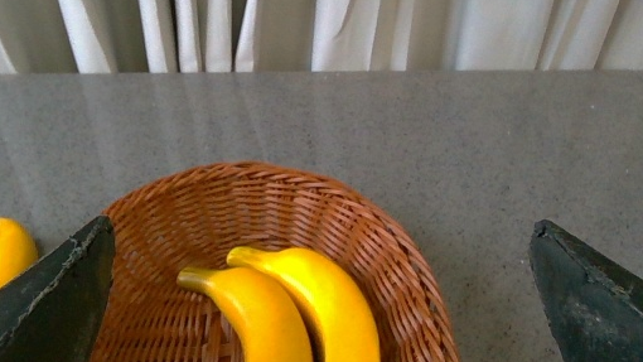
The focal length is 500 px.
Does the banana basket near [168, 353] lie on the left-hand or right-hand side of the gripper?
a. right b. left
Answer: b
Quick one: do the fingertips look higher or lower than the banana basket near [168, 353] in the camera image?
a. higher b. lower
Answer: a
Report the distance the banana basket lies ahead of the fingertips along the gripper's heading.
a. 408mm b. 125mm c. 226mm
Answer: b
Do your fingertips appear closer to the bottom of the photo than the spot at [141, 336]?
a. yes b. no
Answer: b
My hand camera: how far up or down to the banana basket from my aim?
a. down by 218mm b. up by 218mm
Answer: a
